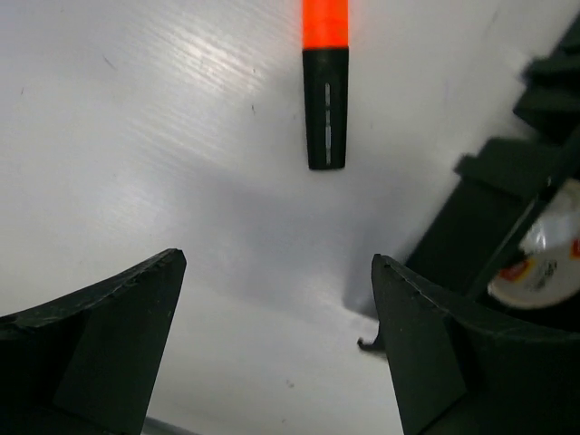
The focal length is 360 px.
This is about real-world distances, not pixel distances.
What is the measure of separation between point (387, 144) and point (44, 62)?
0.22m

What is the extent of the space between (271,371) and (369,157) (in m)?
0.18

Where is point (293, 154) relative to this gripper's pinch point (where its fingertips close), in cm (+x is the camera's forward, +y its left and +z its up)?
(8.6, -0.8, 6.1)

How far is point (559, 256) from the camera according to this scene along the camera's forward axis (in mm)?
246

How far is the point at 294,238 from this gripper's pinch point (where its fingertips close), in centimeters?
10.5

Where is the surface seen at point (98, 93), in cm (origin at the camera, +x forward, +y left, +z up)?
(21.7, 11.8, 7.8)

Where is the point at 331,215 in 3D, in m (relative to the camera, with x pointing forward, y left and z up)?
(0.250, -0.029, 0.004)

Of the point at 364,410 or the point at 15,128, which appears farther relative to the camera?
the point at 364,410

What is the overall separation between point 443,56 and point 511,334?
209 mm

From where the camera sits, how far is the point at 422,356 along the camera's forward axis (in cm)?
9.4

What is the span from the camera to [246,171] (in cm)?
23.8

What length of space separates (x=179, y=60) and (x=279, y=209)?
112 mm

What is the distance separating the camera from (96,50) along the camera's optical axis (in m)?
0.21

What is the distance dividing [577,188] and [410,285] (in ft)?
0.55

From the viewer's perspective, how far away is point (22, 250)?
0.24 meters

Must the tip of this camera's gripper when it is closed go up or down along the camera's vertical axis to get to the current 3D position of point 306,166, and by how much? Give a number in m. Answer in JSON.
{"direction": "up", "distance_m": 0.053}

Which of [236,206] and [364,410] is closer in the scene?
[236,206]

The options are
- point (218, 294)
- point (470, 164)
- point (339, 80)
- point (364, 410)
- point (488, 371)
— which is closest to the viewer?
point (488, 371)

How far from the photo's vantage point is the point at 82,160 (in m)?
0.23

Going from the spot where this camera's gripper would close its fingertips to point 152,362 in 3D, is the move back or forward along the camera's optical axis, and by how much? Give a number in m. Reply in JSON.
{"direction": "back", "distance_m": 0.028}

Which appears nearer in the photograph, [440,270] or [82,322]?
[82,322]

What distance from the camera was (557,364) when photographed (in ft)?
0.16

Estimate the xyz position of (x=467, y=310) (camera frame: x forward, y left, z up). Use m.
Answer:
(0.086, -0.043, -0.022)

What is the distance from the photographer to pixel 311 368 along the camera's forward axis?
29.0 cm

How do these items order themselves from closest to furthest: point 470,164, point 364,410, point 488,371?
point 488,371 < point 470,164 < point 364,410

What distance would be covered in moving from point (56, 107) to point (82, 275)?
0.379ft

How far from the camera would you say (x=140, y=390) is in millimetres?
112
